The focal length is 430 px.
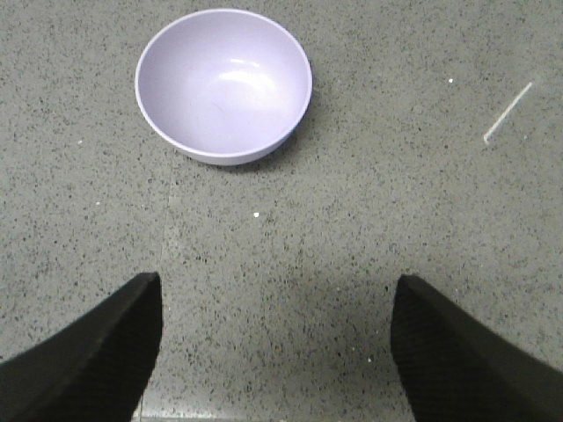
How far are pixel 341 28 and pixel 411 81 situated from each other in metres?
0.087

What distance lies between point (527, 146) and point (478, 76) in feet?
0.262

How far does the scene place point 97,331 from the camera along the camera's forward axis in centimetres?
8.5

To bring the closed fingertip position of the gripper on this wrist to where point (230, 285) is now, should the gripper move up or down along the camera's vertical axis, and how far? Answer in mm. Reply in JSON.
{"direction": "down", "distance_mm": 38}

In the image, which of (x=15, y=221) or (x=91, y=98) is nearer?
(x=15, y=221)

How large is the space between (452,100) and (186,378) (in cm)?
32.6

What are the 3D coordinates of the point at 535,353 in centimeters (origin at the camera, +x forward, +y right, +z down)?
(32.2, 18.7, 11.5)

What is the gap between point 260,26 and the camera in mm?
359

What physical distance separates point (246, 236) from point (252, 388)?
0.110m

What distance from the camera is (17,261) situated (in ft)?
1.100

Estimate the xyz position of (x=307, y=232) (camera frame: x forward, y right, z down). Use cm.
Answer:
(35.1, 2.2, 2.9)

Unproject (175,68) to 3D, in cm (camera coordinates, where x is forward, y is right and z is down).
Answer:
(36.7, -8.8, -10.8)

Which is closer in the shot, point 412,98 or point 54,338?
point 54,338

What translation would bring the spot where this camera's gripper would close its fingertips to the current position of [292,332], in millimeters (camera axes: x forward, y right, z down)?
(202, 9, 70)

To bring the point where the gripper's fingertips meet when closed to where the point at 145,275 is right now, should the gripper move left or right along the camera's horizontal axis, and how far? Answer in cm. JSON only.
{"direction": "left", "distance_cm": 3.5}

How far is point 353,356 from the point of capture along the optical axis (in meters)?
0.318

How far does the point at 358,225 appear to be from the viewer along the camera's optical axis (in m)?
0.355

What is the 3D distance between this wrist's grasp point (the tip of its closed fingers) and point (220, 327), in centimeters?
21.7

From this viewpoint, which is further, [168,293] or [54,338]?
[168,293]

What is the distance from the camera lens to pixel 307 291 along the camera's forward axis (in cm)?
33.4

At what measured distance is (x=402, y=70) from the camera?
414mm

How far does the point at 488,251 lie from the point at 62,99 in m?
0.384

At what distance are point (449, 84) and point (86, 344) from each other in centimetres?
40.4

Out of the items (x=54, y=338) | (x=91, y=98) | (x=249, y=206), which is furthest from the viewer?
(x=91, y=98)

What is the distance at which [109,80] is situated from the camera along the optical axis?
0.399 metres

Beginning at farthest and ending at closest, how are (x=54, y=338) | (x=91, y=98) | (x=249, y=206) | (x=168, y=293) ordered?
(x=91, y=98), (x=249, y=206), (x=168, y=293), (x=54, y=338)

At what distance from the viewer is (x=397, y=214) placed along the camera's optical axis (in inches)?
14.13
